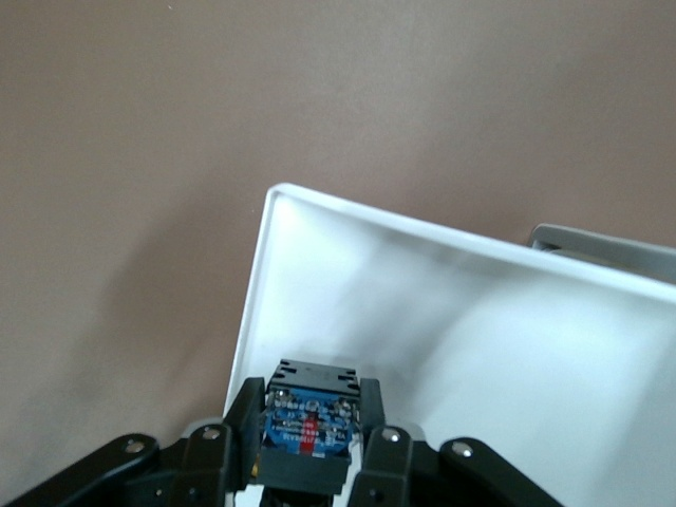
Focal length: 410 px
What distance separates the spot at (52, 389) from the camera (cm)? 37.6
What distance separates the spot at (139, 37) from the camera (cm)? 31.7
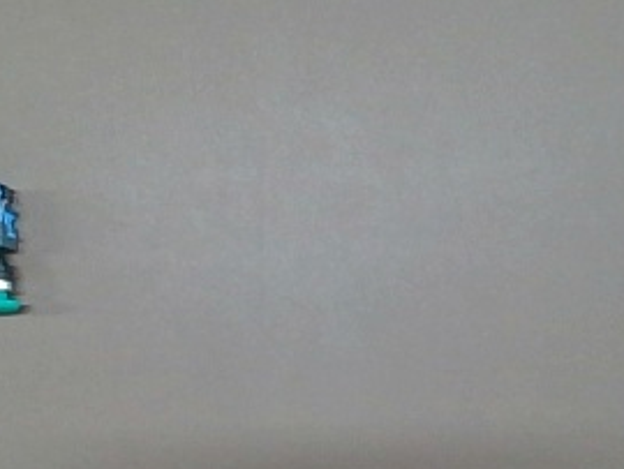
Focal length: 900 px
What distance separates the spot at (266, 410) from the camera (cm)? 56.3
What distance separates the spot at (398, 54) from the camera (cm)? 57.9
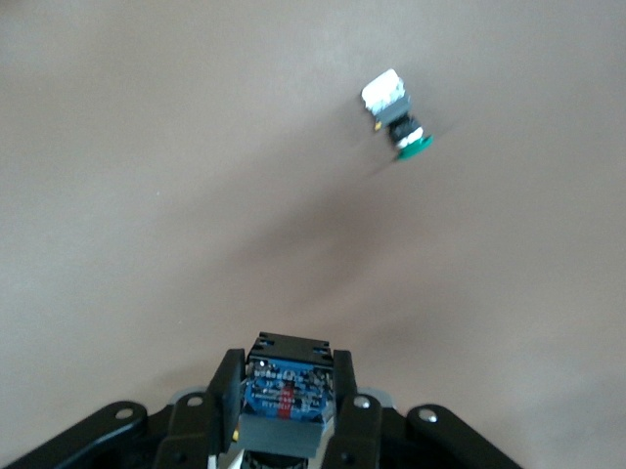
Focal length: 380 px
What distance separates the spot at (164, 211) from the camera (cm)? 42.4
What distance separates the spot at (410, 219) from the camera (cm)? 41.1
